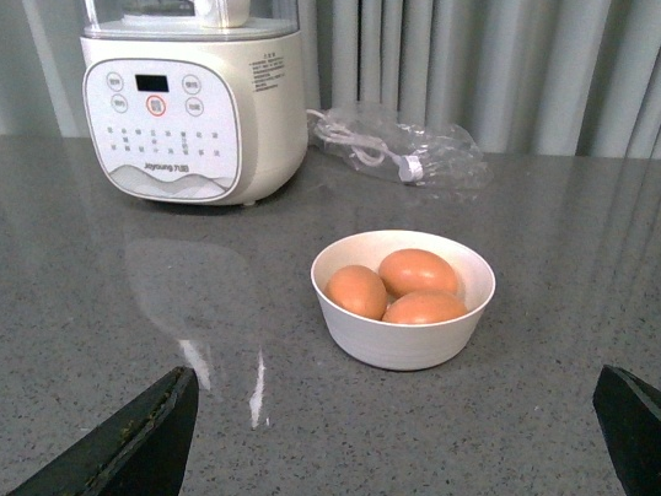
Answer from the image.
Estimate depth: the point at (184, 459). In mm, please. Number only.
93

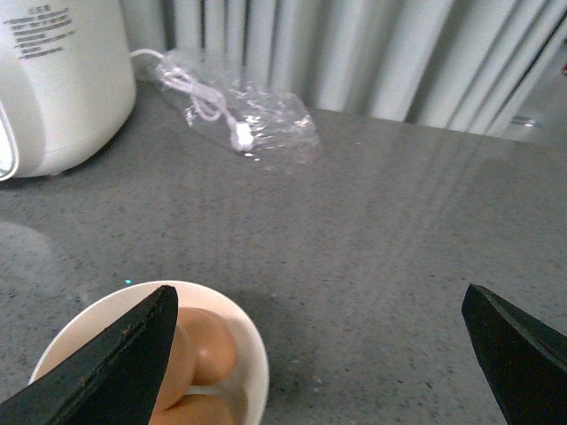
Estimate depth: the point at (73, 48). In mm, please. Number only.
278

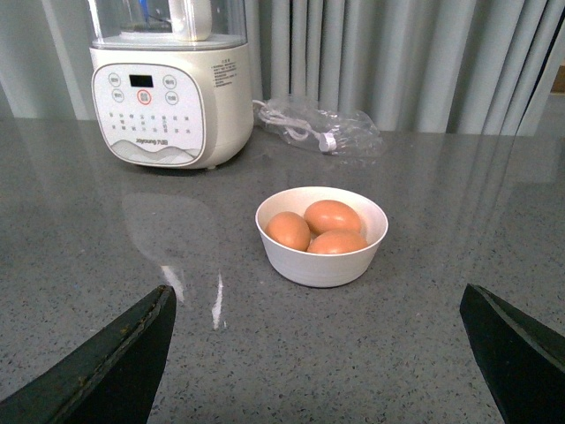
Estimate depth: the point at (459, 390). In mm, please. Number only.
224

